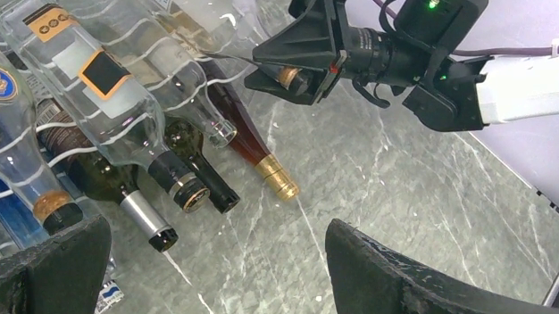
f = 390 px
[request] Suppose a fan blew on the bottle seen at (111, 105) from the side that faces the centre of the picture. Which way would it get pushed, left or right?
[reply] left
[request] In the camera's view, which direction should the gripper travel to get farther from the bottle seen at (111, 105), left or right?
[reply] right
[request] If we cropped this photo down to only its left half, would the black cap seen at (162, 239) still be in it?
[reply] yes
